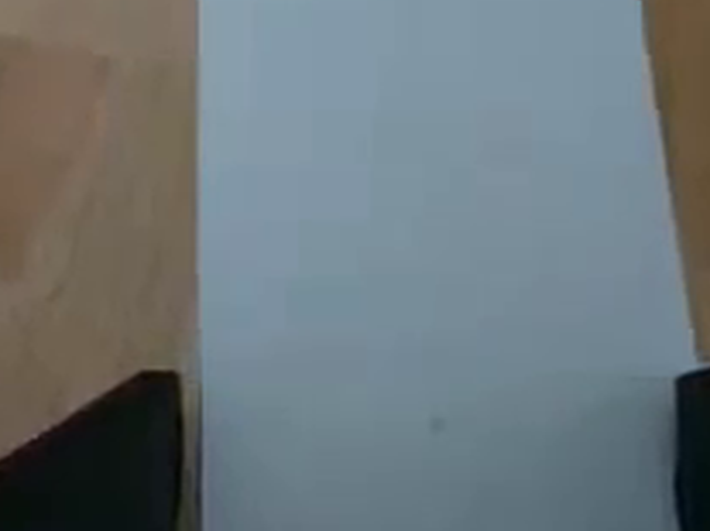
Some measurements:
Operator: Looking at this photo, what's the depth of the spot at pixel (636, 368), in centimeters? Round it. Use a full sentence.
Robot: The spot at pixel (636, 368) is at a depth of 11 cm.
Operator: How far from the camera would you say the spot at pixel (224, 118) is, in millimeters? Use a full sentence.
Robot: Relative to the camera, the spot at pixel (224, 118) sits at a depth of 112 mm.
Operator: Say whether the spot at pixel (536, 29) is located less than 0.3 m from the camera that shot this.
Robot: Yep.
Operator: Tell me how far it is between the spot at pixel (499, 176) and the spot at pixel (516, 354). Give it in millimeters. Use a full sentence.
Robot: In the real scene, the spot at pixel (499, 176) and the spot at pixel (516, 354) are separated by 18 mm, point to point.
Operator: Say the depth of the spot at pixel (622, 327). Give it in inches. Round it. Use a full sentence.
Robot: The distance between the lens and the spot at pixel (622, 327) is 4 in.
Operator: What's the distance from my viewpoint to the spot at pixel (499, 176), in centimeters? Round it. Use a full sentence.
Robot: From the lens, the spot at pixel (499, 176) is about 11 cm away.
